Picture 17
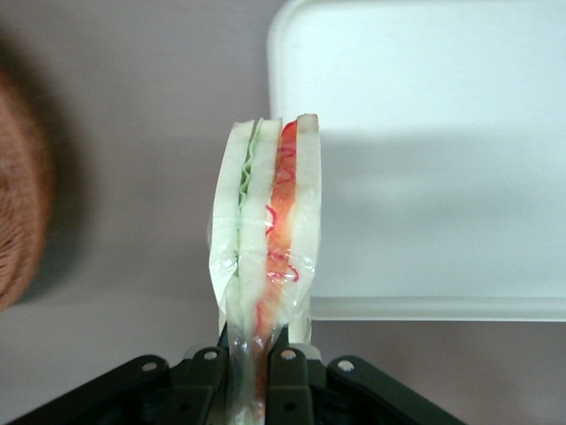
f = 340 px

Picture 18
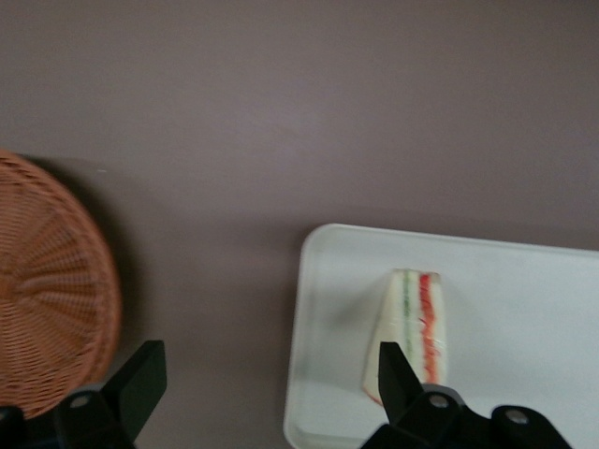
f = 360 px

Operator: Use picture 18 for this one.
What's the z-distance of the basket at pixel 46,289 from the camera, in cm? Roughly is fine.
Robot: 38
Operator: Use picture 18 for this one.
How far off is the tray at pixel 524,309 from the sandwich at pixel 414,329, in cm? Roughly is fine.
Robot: 14
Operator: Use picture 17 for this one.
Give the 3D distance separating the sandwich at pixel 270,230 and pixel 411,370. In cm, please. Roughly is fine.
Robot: 29
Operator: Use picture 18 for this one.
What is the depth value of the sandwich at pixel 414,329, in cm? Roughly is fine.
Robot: 35
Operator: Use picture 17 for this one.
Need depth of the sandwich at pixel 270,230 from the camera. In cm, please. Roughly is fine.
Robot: 14
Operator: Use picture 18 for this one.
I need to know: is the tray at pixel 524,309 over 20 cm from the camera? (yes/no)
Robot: Yes
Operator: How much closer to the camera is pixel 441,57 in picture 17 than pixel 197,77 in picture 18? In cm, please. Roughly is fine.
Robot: 11
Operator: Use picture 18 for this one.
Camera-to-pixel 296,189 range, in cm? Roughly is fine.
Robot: 37
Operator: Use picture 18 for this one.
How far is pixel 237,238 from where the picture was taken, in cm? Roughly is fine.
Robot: 38
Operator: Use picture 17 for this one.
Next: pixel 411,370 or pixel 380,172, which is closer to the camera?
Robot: pixel 380,172
